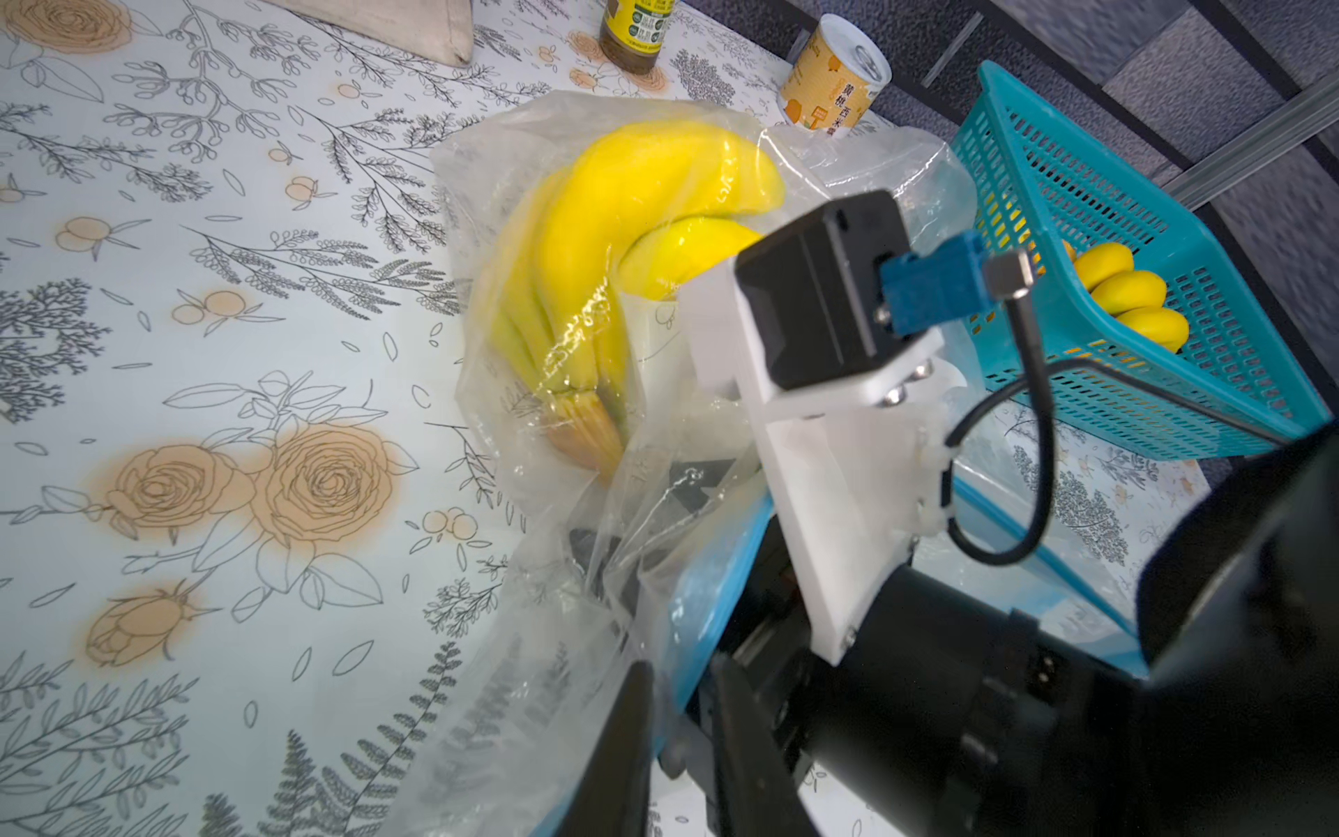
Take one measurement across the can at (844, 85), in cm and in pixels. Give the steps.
Physical size ≈ 7.0 cm
Opposite edges: (798, 58), (872, 102)
Size in pixels = √((872 − 798)² + (102 − 58)²) = 86 px
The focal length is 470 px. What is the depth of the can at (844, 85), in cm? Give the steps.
Depth = focal length × physical size ÷ size in pixels = 470 × 7.0 ÷ 86 = 38.3 cm
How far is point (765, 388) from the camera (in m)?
0.10
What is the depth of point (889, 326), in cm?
8.9
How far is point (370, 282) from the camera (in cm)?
20.5
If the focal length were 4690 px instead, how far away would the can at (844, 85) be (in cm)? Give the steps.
Depth = focal length × physical size ÷ size in pixels = 4690 × 7.0 ÷ 86 = 381.7 cm
